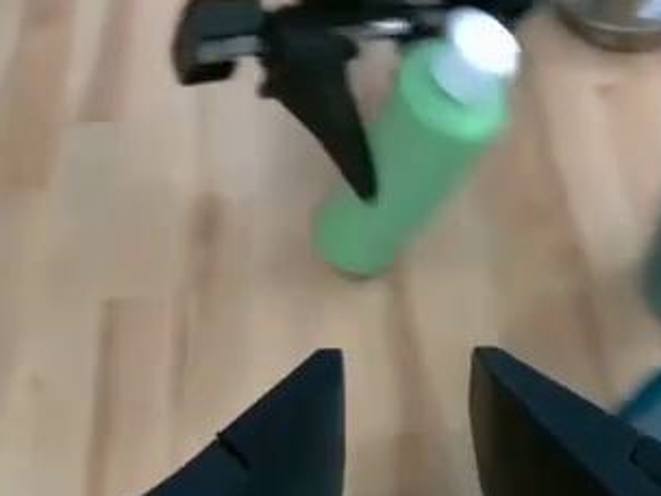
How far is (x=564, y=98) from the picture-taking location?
44.9cm

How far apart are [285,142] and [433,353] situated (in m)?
0.166

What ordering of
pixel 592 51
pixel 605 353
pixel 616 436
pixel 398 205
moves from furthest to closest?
pixel 592 51, pixel 605 353, pixel 398 205, pixel 616 436

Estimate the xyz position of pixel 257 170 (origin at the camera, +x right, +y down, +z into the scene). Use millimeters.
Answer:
(-45, -48, 446)

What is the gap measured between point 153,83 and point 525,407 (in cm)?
44.6

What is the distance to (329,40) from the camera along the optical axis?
0.320 metres

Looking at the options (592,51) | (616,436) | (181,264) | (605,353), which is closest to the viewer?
(616,436)

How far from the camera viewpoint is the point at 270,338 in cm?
39.3

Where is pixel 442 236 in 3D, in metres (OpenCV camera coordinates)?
(0.065, -0.007, 0.412)

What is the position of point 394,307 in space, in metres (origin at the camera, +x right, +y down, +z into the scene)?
(0.036, 0.033, 0.394)

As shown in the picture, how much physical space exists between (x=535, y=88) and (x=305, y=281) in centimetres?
19.7

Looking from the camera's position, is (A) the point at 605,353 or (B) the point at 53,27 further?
(B) the point at 53,27

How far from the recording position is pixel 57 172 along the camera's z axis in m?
0.458

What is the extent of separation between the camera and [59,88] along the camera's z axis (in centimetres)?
49.2

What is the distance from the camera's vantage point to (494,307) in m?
0.388

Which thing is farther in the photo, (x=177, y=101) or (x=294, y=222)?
(x=177, y=101)

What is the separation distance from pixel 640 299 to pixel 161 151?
301 millimetres

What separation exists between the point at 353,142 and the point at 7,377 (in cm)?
23.5

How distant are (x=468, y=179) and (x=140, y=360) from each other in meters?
0.217

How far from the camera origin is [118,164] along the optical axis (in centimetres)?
45.8

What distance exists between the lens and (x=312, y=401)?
0.085m

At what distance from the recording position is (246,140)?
0.457 meters

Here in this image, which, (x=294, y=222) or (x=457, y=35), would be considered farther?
(x=294, y=222)
